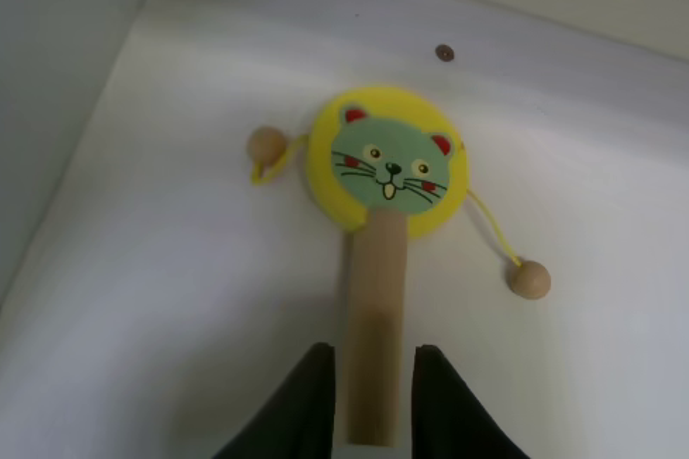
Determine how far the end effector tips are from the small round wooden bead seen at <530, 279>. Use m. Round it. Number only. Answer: 0.08
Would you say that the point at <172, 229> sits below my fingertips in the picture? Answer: no
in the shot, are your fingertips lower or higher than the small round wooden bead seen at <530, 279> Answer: lower
